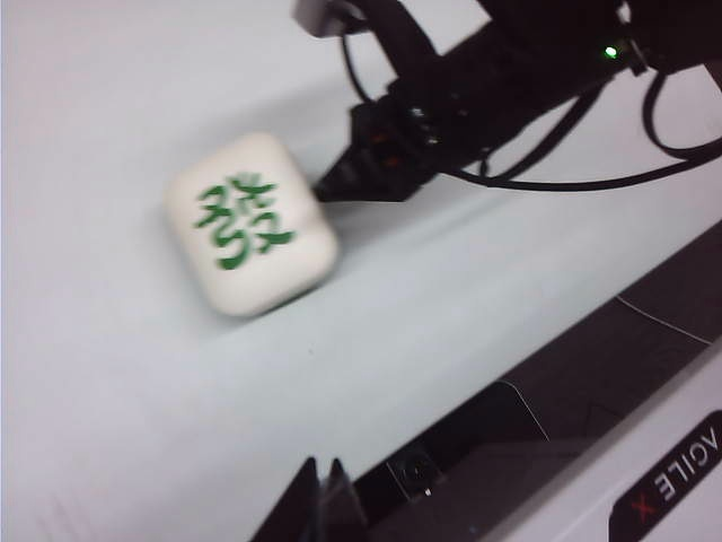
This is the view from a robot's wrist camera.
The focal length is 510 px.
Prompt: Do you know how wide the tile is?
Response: approximately 8.6cm

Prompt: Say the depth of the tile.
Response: approximately 30.8cm

